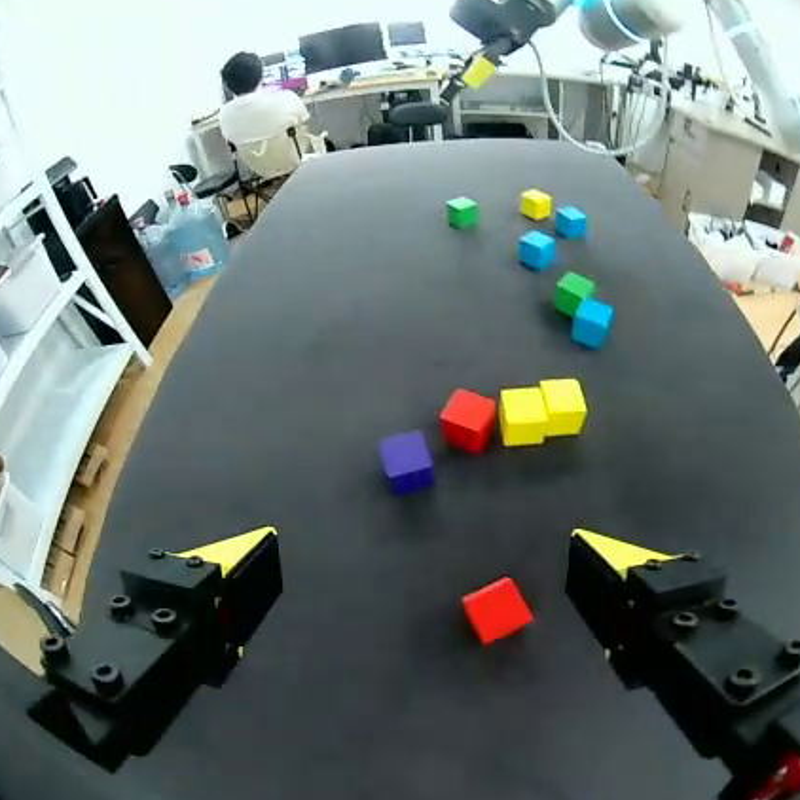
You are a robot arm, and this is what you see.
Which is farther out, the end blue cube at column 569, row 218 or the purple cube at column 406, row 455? end blue cube
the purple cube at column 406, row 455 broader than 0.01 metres Yes.
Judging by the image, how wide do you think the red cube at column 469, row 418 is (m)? 0.036
